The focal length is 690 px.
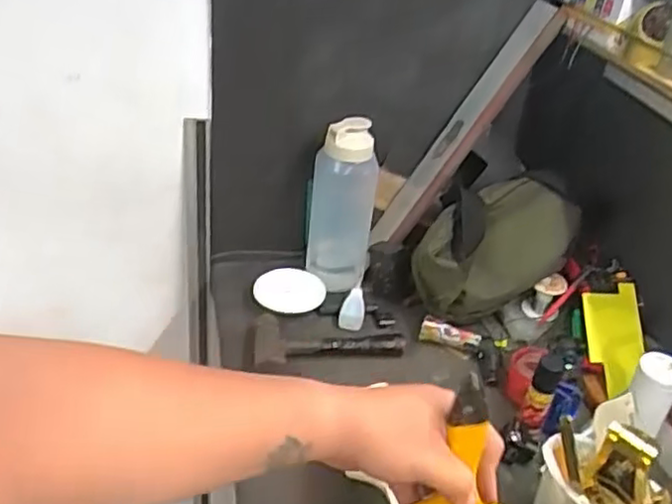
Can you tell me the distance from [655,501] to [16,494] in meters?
0.59

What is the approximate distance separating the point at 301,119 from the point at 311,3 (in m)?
0.19

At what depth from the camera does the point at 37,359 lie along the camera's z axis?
1.225 feet

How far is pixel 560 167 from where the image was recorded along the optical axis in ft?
3.36

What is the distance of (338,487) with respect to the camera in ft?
2.40

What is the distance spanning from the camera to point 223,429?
1.370 feet

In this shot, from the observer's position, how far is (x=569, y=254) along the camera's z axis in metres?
1.00

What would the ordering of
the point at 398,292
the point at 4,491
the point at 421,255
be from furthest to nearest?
the point at 398,292
the point at 421,255
the point at 4,491

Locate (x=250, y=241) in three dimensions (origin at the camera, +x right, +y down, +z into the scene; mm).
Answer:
(-135, -16, 1086)

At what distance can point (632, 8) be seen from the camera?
833 millimetres

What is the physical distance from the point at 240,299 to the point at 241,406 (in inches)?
25.80

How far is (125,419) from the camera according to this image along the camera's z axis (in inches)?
15.04

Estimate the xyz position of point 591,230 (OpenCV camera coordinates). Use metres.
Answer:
(0.375, -0.031, 1.008)

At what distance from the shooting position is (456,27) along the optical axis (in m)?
0.97

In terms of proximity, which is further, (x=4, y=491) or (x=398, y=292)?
(x=398, y=292)

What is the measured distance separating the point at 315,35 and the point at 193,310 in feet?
1.55

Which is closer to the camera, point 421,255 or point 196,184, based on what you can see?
point 421,255

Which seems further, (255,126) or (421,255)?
(255,126)

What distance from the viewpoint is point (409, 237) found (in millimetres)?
1070

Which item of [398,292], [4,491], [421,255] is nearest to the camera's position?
[4,491]

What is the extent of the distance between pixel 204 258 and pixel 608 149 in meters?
0.64

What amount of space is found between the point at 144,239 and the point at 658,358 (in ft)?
2.49

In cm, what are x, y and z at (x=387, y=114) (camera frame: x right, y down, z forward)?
(7.7, -20.4, 101.8)
